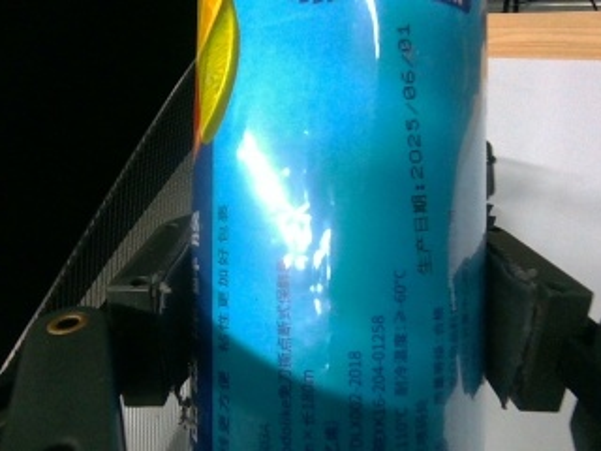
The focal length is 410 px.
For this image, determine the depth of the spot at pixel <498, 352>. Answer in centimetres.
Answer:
7.7 cm.
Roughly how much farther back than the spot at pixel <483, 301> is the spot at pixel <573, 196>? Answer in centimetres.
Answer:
20.0 cm.
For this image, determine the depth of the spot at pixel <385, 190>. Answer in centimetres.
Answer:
6.2 cm.
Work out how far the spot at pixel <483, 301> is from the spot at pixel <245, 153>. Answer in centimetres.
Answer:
5.2 cm.
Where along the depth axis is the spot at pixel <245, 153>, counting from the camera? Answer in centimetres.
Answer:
6.4 cm.
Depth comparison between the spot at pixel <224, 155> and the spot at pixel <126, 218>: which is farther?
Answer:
The spot at pixel <126, 218>.
